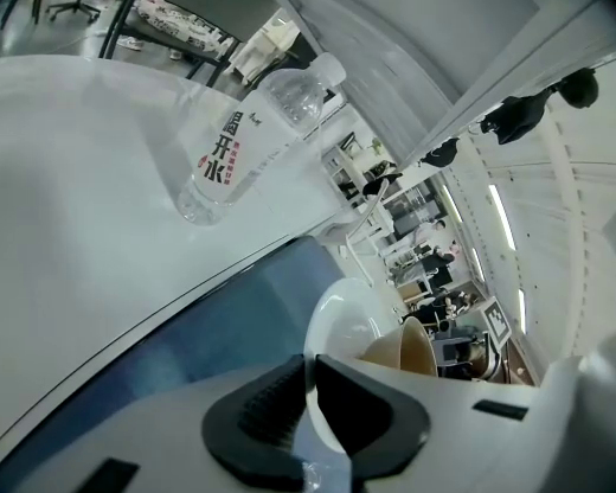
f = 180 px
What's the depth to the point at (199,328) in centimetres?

15 cm

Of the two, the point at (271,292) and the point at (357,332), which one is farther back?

the point at (271,292)

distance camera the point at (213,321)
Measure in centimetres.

16 cm

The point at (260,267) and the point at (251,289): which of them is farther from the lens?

the point at (260,267)

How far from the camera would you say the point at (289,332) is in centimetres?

23 cm

